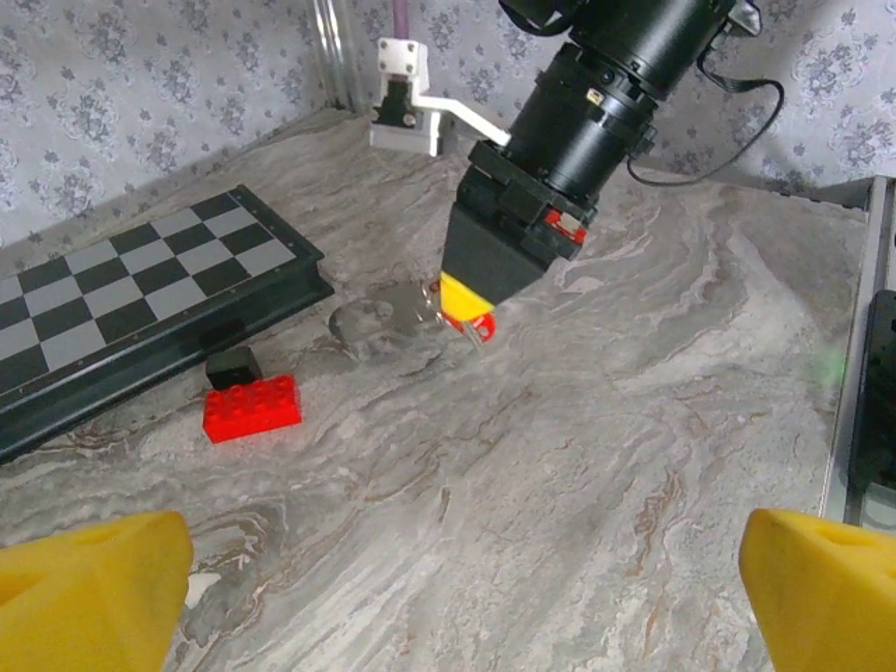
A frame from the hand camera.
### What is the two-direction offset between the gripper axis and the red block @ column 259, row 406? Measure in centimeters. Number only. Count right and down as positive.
-13.8, 13.4

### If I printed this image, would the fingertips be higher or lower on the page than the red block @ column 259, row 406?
lower

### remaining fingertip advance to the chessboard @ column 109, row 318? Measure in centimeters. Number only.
32.1

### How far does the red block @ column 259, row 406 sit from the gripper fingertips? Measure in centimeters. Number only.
31.5

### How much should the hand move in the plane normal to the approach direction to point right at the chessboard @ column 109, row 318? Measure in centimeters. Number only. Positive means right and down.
-27.7, 10.0

